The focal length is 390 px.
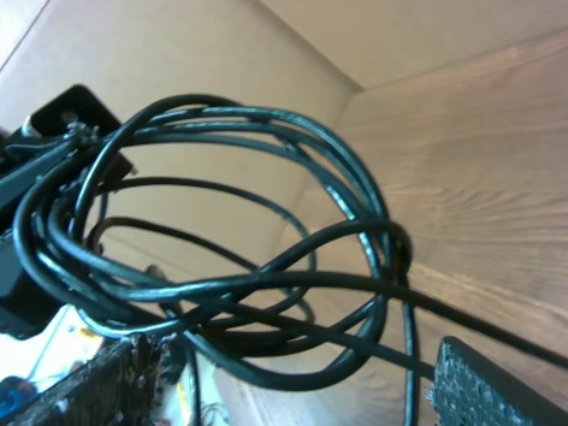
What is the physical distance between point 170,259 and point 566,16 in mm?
843

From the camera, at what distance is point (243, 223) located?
0.963 m

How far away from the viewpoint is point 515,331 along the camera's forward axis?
39.1 centimetres

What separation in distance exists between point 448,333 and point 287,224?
0.574 metres

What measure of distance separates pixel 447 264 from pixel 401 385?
16.5 centimetres

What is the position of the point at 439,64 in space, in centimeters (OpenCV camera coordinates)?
(29.8, -28.4, 72.9)

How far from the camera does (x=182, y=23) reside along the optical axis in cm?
88.8

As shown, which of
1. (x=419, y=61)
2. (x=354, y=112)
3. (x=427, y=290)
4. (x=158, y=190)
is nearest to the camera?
(x=427, y=290)

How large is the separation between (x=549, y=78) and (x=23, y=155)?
1.931ft

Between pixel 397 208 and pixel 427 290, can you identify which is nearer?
pixel 427 290

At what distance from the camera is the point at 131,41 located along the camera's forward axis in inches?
33.84

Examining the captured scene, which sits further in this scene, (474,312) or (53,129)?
(474,312)

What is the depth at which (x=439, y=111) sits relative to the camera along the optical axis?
0.669 metres

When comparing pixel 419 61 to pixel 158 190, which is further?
pixel 158 190

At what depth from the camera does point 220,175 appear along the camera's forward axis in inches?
36.87

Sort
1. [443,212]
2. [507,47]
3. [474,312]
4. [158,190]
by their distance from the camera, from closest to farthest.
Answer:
[474,312]
[443,212]
[507,47]
[158,190]

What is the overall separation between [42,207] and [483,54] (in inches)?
27.72

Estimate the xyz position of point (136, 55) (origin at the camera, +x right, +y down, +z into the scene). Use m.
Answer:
(-0.321, -0.343, 0.864)

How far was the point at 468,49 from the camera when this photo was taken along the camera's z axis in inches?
25.76

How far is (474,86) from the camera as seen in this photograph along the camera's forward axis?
62.1 cm

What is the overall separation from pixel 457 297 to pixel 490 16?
423 millimetres

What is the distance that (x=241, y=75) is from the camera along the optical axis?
0.935 metres

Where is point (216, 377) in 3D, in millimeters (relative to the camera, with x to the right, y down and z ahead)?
(-162, 394, 946)
